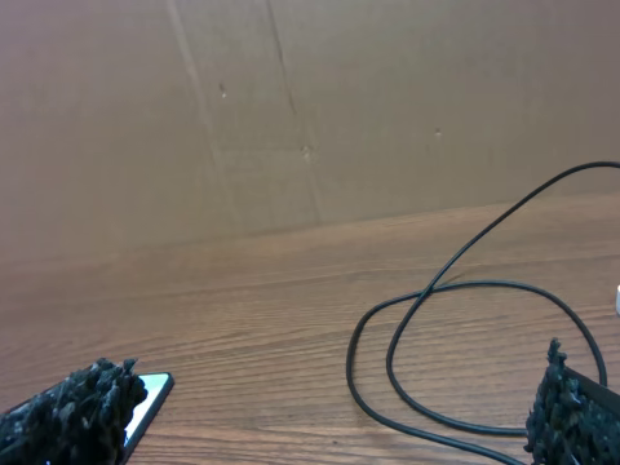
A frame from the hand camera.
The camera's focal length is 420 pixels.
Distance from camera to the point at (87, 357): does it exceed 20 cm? Yes
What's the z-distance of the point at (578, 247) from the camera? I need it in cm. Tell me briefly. The depth of the point at (578, 247) is 43.9 cm.
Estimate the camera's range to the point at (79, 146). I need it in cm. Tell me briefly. Relative to the camera, the point at (79, 146) sits at a depth of 71.1 cm.
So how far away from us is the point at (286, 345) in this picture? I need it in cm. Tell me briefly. The point at (286, 345) lies at roughly 41.8 cm from the camera.
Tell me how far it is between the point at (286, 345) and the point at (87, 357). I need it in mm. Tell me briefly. Measured point to point, the point at (286, 345) and the point at (87, 357) are 240 mm apart.
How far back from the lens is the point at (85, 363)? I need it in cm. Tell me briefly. Relative to the camera, the point at (85, 363) sits at a depth of 47.7 cm.
